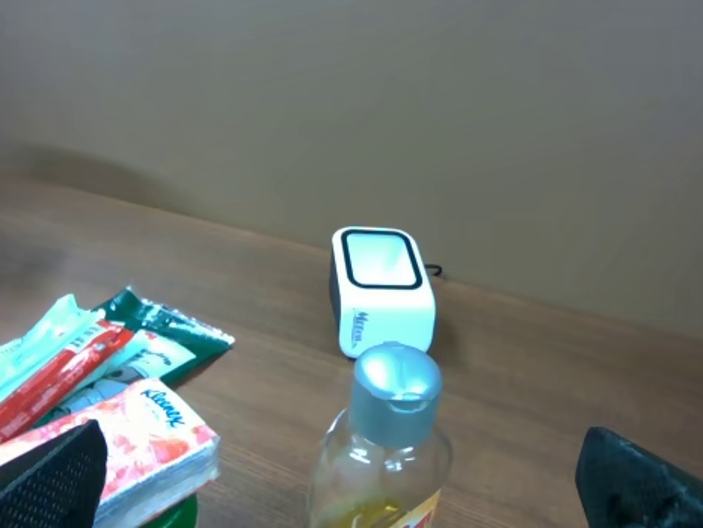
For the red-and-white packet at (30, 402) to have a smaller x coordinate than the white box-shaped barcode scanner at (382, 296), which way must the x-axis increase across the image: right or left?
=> Right.
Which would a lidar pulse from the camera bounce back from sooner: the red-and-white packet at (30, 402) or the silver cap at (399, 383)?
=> The silver cap.
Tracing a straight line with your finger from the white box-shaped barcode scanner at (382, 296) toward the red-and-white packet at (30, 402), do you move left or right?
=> Left.
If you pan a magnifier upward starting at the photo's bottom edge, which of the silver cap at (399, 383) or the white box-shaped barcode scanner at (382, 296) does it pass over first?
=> The silver cap.
